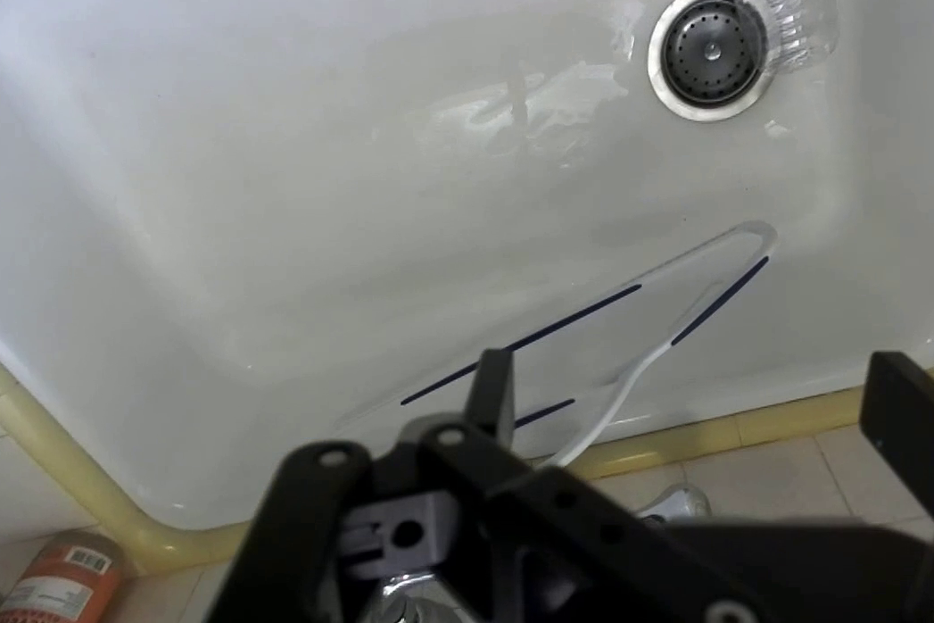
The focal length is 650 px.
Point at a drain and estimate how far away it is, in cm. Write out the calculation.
Location: (714, 45)
Edges: (662, 52), (764, 52)
Size in pixels = 764 - 662 = 102 px
Physical size ~ 8.5 cm
Distance from the camera = focal length * physical size / size in pixels = 650 * 8.5 / 102 = 54.2 cm
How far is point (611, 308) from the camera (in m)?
0.645
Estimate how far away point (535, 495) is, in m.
0.091
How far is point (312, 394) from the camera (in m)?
0.672
